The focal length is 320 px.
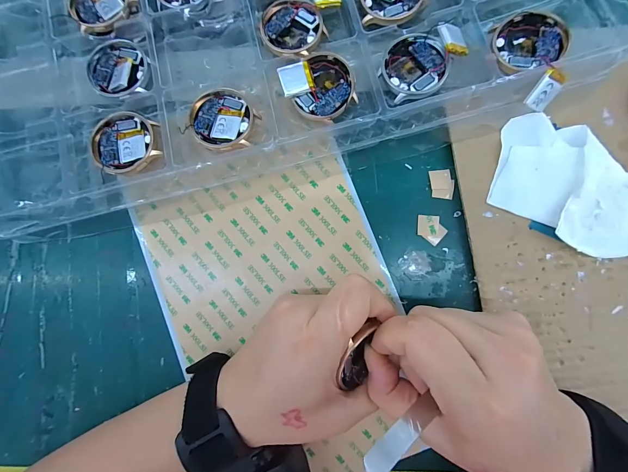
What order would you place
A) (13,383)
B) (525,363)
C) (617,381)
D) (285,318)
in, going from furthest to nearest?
(13,383) → (617,381) → (285,318) → (525,363)

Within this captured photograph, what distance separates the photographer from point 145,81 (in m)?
0.230

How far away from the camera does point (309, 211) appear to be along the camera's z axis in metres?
0.240

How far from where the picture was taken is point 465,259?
0.761 ft

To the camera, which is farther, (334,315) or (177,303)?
(177,303)

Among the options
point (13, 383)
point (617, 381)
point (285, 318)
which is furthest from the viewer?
point (13, 383)

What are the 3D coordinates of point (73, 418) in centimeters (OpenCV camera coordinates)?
(-18.3, 13.8, 24.0)

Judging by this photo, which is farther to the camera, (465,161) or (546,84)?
(465,161)

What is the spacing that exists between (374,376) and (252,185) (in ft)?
0.517

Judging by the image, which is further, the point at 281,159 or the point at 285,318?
the point at 281,159

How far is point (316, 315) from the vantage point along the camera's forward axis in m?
0.165

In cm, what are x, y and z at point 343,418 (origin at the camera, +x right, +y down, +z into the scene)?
(1.6, 10.1, 17.4)

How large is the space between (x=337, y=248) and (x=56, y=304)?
223 mm

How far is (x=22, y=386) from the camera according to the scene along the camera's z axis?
243 millimetres

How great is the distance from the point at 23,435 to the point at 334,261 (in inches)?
10.64

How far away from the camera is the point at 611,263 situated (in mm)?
216

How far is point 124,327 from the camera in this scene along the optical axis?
0.241 m

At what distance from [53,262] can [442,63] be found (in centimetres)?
32.4

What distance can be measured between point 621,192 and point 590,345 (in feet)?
0.338

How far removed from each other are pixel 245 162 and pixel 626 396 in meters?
0.306

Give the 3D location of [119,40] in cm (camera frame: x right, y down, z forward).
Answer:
(-14.2, -14.3, 23.1)

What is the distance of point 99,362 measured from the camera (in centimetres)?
24.1

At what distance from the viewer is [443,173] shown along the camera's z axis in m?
0.236
